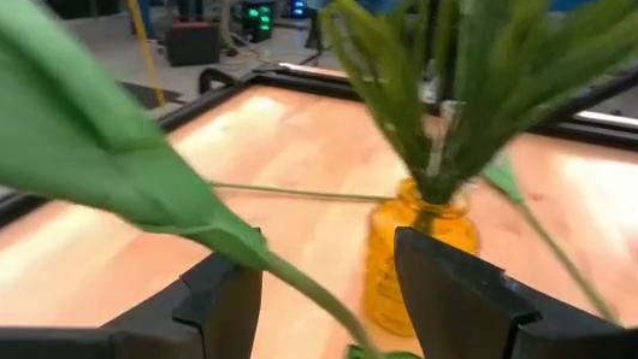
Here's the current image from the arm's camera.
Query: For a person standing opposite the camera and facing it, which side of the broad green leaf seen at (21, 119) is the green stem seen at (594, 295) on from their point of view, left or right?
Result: left
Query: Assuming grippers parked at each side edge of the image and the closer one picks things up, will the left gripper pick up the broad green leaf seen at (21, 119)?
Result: yes
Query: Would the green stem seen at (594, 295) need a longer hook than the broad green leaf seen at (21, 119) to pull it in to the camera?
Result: yes
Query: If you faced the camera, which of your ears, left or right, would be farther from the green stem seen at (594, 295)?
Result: right
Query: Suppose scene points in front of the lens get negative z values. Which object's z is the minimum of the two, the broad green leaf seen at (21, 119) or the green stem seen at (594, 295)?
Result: the green stem
